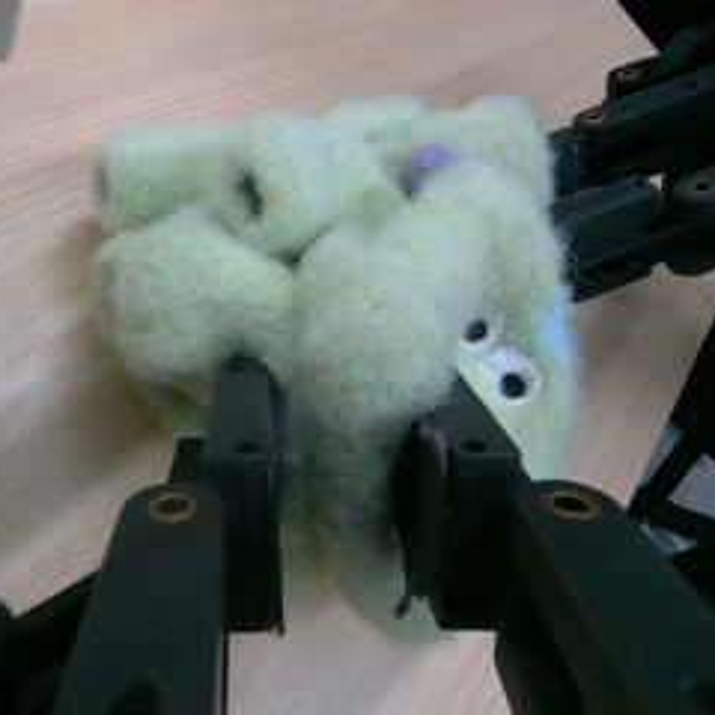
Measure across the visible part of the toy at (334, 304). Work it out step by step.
Physical size ~ 7.5 cm
Endpoints: (311, 116), (373, 619)
Size in pixels = sqrt((373 - 311)**2 + (619 - 116)**2) = 507 px
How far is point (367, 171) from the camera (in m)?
0.10
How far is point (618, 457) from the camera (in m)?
0.19
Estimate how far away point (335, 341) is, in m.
0.08
